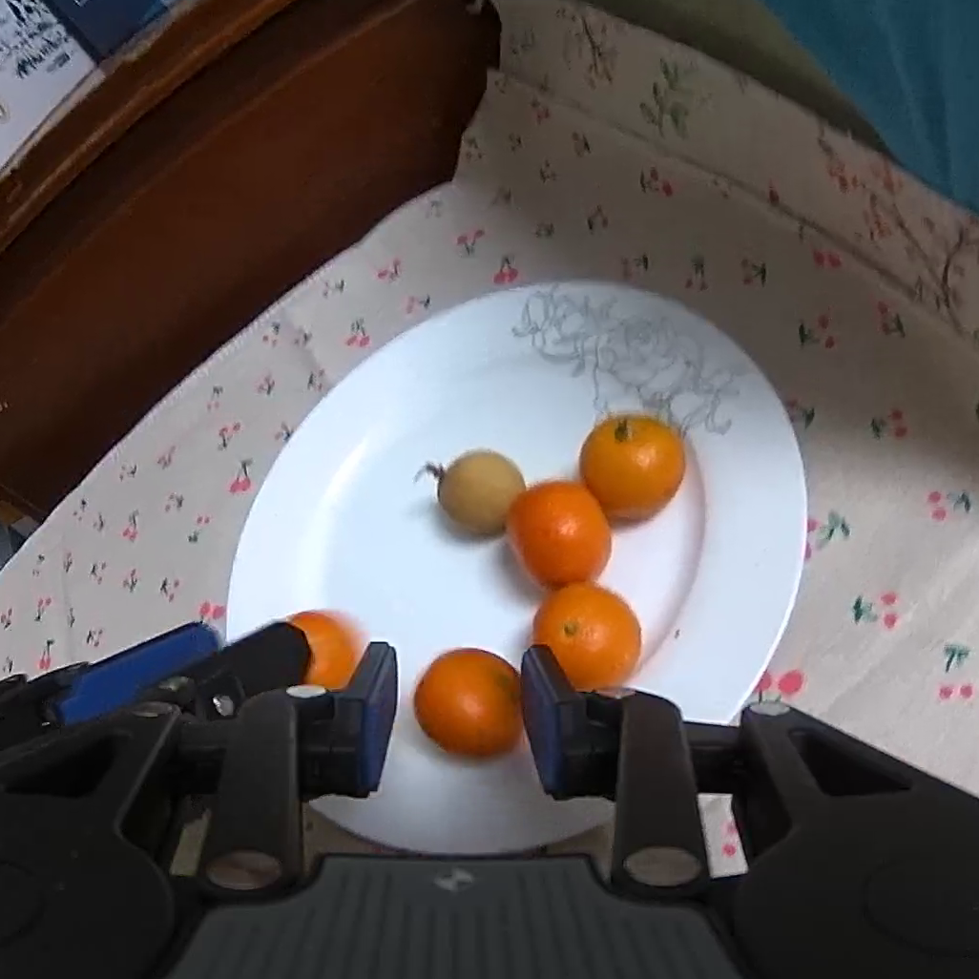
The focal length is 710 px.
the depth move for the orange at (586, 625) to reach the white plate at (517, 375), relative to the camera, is farther
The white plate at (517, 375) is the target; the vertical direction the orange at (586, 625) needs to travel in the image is up.
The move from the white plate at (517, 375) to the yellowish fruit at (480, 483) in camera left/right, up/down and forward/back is 1.6 centimetres to the left, 4.1 centimetres down and 4.3 centimetres back.
